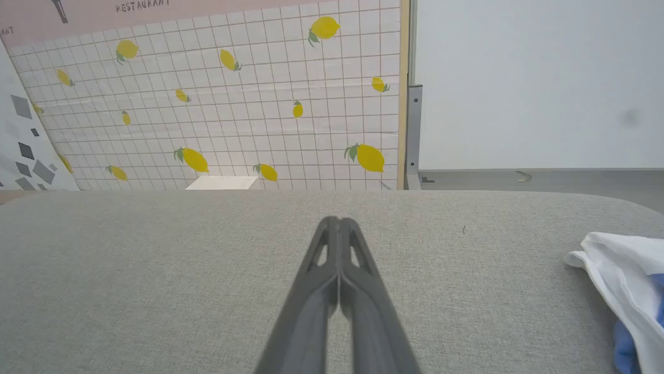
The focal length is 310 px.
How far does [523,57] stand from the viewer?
2.992 ft

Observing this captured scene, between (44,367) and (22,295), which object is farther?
(22,295)

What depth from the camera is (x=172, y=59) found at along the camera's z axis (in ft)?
3.01

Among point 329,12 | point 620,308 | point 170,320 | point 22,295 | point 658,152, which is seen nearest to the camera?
point 620,308

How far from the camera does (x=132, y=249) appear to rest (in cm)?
35.5

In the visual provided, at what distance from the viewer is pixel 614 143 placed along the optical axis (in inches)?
38.44

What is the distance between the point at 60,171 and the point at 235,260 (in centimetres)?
136.6

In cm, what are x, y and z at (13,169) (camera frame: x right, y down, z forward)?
(-138.2, -7.6, 128.4)

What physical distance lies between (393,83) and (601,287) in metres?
0.71

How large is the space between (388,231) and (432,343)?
0.14 m

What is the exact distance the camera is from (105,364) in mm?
227

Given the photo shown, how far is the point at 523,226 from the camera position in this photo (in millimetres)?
344

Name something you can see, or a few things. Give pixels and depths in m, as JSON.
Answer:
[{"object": "shirt", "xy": [631, 264], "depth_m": 0.228}]

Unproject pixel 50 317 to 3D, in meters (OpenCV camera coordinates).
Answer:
(-0.260, 0.120, 0.271)

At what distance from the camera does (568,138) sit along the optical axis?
994 mm

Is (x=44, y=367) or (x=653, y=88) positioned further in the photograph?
(x=653, y=88)

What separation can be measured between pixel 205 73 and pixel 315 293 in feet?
3.24

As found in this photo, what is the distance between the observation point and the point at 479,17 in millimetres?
884
